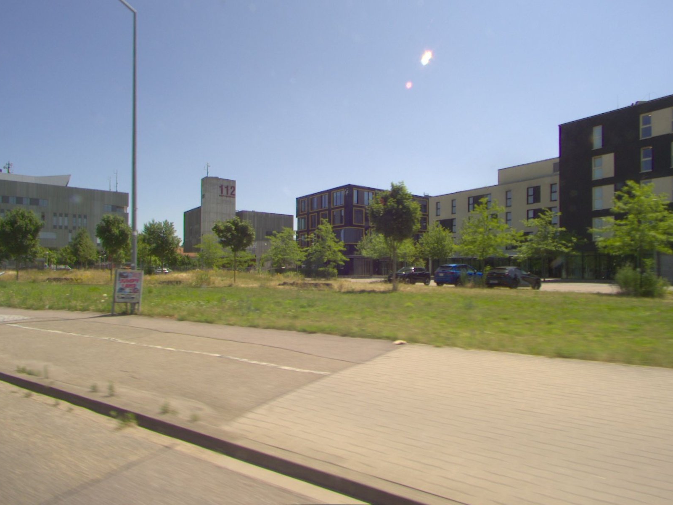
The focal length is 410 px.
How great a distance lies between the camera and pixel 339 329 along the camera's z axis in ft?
27.5

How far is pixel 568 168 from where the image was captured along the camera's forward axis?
44.5m

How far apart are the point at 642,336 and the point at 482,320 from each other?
3382 mm

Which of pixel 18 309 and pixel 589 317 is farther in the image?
pixel 18 309

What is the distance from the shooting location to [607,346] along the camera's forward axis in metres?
7.05

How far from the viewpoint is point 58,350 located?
663 centimetres

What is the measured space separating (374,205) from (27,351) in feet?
59.0

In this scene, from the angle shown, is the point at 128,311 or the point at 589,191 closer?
the point at 128,311

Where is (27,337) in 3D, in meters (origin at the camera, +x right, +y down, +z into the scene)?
(-5.93, 1.57, 7.84)

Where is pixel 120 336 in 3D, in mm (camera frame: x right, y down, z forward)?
(-4127, 1550, 7830)

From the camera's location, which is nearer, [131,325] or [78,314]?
[131,325]

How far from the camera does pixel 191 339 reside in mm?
7654

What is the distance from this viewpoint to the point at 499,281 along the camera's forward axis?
988 inches

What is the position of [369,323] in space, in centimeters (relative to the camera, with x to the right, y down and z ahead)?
(82, 169, 1014)

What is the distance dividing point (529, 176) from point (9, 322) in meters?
64.0

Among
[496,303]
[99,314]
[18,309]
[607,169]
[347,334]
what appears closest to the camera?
[347,334]

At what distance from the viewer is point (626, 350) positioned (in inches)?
245

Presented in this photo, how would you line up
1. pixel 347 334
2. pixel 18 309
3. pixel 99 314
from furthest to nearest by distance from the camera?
pixel 18 309
pixel 99 314
pixel 347 334

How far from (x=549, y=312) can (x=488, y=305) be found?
8.08 feet

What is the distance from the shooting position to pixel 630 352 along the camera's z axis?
21.9ft

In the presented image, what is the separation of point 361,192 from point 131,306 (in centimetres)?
6620

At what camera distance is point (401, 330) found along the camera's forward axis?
29.7 ft

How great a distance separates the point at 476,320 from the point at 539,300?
7420mm
